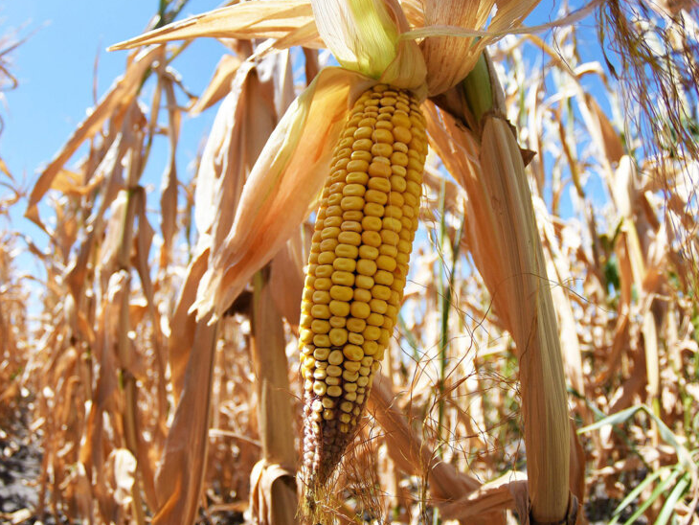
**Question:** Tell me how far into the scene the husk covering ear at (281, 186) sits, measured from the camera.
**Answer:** 29.5cm from the camera.

